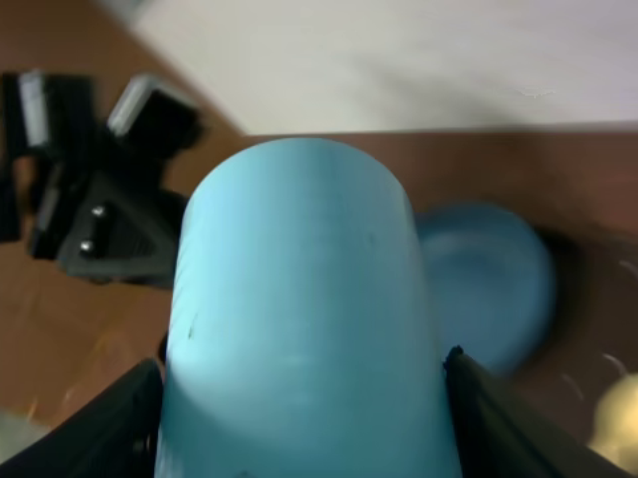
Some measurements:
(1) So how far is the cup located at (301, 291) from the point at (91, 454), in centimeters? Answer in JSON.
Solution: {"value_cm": 4.3}
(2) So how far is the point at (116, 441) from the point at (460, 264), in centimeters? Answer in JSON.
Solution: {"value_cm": 43.6}
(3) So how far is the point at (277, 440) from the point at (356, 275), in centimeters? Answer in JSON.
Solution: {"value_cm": 3.3}
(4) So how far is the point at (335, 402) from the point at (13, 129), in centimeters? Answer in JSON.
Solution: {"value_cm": 32.2}
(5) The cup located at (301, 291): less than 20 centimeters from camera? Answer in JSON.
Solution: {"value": true}
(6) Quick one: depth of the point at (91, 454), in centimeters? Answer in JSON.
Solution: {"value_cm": 6.2}
